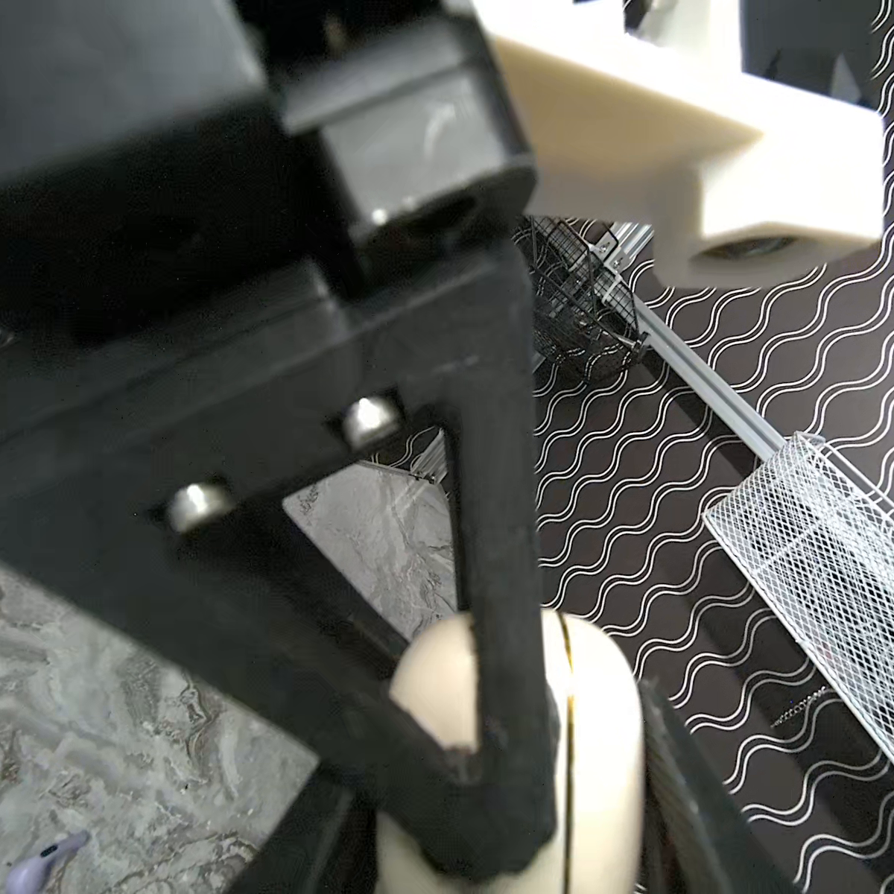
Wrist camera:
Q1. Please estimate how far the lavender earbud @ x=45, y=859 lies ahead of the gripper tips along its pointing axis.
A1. 0.074 m

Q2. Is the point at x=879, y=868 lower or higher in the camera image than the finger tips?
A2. Lower

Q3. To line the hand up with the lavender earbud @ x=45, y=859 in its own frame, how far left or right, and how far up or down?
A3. Left by 0.228 m; down by 0.204 m

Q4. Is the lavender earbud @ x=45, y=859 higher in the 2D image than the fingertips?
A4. No

